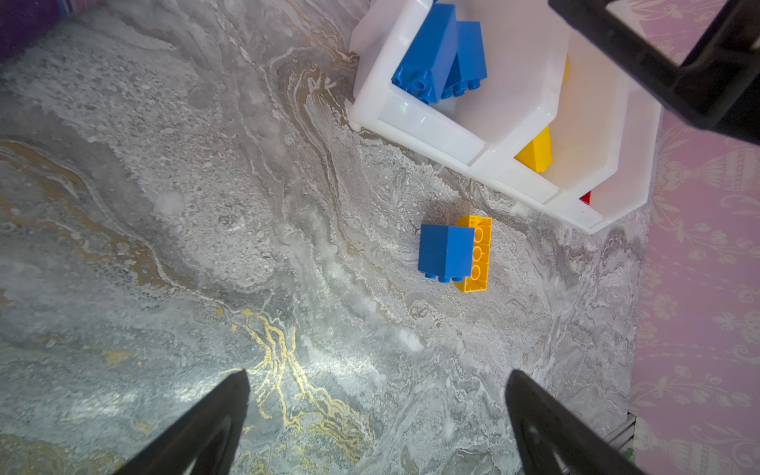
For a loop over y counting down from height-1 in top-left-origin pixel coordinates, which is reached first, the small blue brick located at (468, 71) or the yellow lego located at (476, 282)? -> The yellow lego.
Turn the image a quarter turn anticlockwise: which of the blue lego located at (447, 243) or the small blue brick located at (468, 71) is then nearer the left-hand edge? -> The small blue brick.
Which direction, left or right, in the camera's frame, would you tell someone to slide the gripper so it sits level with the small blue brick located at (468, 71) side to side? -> Right.
